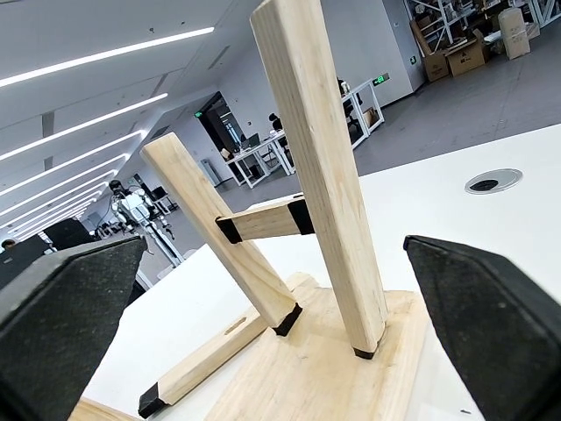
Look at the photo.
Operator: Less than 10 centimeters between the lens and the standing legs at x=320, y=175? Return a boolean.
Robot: false
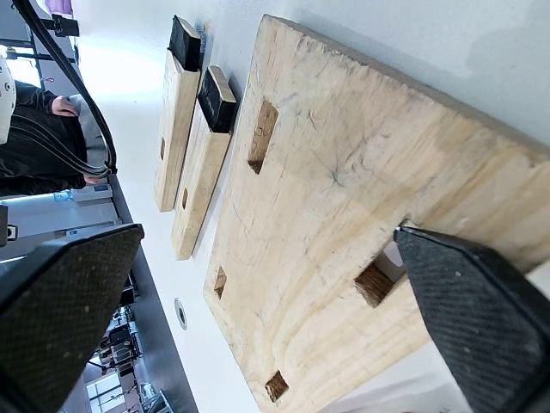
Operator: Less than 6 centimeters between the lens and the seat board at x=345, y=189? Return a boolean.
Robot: false
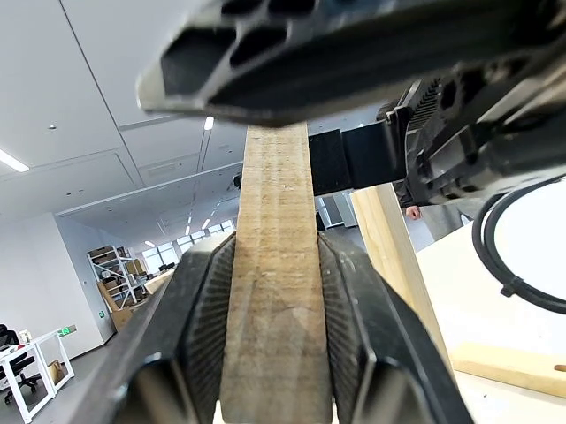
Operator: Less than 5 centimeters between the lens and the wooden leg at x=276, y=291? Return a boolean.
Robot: false
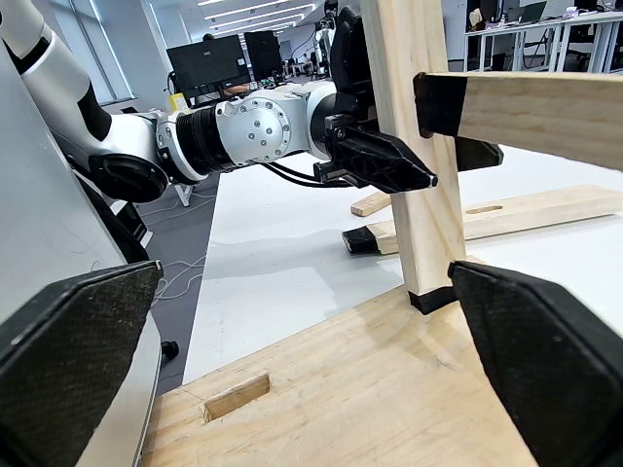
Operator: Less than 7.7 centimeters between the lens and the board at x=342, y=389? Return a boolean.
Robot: false
